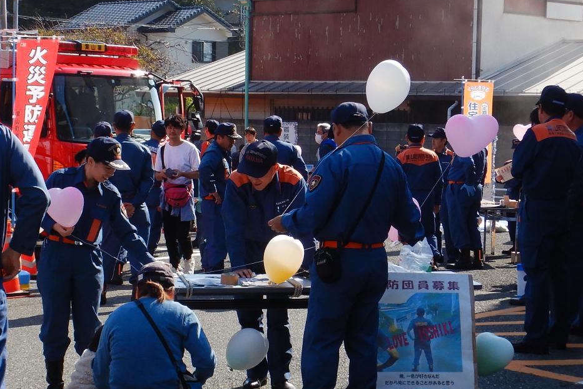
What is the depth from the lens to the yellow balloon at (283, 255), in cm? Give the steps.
Edge pixels: (281, 234), (281, 283)
Actual size parallel to the image plane ≈ 28.5 cm
Size in pixels = 283 − 234 = 49 px
Focal length ≈ 990 px
Distance from the camera = focal length × actual size / size in pixels = 990 × 28.5 / 49 = 575.8 cm
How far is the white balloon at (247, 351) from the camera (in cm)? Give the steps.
Edge pixels: (226, 349), (268, 348)
Actual size parallel to the image plane ≈ 26.1 cm
Size in pixels = √((268 − 226)² + (349 − 348)²) = 42 px
Distance from the camera = focal length × actual size / size in pixels = 990 × 26.1 / 42 = 615.2 cm
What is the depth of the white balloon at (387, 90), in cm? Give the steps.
Edge pixels: (387, 59), (387, 112)
Actual size parallel to the image plane ≈ 36.8 cm
Size in pixels = 112 − 59 = 53 px
Distance from the camera = focal length × actual size / size in pixels = 990 × 36.8 / 53 = 687.4 cm
